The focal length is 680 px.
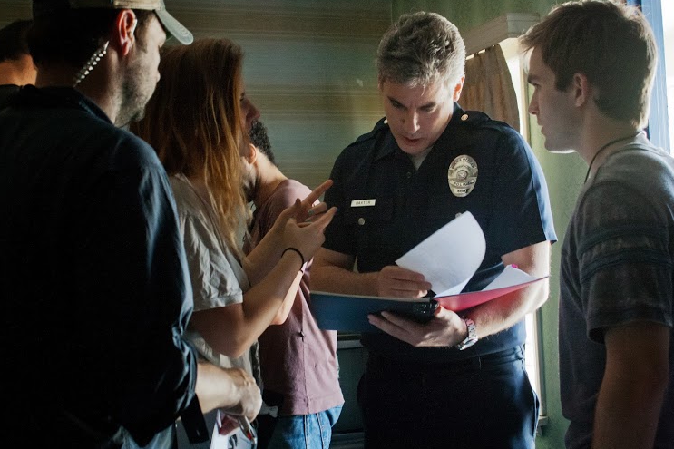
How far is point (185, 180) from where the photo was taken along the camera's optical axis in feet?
4.55

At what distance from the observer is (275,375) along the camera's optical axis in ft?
6.86

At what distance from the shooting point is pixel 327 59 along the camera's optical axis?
488 centimetres

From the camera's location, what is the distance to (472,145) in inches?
69.7

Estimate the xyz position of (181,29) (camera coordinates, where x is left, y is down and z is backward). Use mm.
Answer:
(269, -339, -1178)

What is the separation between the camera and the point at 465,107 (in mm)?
3824

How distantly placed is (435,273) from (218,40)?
0.70 m

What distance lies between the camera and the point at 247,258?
1657 mm

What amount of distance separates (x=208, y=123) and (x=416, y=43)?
24.9 inches

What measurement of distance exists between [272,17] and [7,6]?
172cm

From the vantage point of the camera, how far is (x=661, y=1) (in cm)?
281

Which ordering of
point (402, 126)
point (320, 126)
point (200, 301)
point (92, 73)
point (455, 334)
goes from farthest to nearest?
point (320, 126) > point (402, 126) > point (455, 334) > point (200, 301) > point (92, 73)

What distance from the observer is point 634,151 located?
108 cm

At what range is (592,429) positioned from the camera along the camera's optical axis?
1106 mm

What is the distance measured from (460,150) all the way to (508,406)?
655mm

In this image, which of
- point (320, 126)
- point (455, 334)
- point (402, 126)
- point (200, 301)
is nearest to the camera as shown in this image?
point (200, 301)

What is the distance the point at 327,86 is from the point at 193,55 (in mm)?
3466

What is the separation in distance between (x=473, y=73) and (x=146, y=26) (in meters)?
2.89

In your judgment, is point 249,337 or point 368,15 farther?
point 368,15

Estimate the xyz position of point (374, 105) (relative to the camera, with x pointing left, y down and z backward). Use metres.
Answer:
(-0.27, -0.87, -4.98)

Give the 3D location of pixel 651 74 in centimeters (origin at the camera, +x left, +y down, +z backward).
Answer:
(-54, -26, -118)

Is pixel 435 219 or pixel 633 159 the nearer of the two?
pixel 633 159

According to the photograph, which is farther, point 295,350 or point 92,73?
point 295,350
